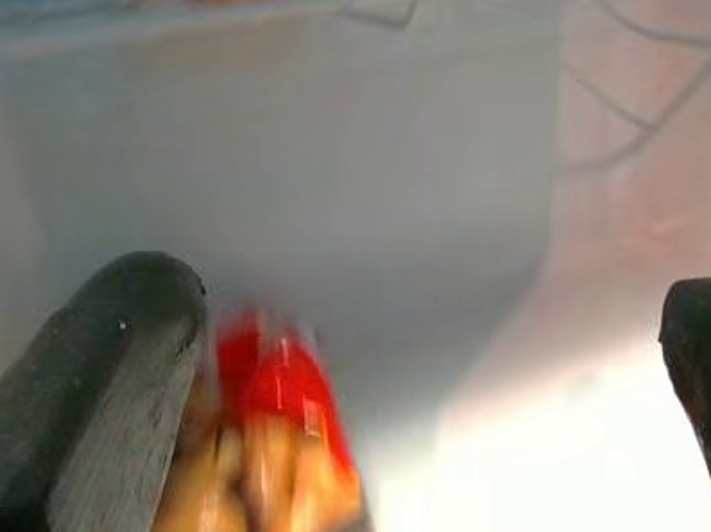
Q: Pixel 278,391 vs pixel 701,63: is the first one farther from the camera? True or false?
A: False
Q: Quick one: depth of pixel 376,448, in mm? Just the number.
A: 305
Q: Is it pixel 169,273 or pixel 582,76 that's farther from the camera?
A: pixel 582,76
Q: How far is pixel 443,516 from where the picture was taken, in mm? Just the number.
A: 273
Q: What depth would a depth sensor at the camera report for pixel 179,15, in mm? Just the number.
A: 215
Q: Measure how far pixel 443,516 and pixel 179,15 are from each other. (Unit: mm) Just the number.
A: 196
